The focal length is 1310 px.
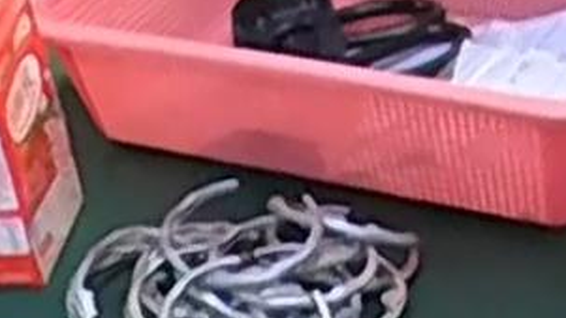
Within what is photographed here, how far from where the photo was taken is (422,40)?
64.5 cm

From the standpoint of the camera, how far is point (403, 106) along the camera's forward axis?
51.7 cm

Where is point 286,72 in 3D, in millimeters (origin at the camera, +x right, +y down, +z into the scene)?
(2, -35, 531)

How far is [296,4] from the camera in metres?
0.641

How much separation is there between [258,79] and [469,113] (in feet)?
0.298

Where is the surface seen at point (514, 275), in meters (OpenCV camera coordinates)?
(0.095, 0.048, 0.536)

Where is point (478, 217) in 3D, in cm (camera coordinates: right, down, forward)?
(8.3, 2.5, 55.4)

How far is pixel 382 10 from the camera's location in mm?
674

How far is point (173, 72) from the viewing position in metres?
0.562

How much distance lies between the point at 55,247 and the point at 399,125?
0.160m

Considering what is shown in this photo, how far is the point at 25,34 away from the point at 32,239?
0.279 ft

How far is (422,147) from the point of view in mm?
536

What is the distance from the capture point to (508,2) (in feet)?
2.281

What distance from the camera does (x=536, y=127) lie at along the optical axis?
49.7cm

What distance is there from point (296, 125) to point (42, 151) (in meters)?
0.109

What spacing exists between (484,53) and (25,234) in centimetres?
22.2

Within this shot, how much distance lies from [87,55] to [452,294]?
19.8 cm

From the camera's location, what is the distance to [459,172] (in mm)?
538
